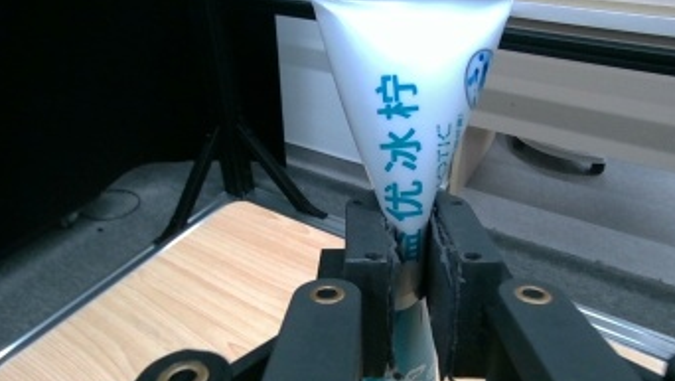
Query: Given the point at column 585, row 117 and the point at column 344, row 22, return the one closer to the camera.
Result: the point at column 344, row 22
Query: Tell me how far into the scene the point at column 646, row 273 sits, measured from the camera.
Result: approximately 126 centimetres
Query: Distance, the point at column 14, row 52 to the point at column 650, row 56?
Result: approximately 154 centimetres
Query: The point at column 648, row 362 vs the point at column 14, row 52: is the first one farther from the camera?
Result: no
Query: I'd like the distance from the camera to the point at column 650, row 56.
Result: approximately 78 centimetres
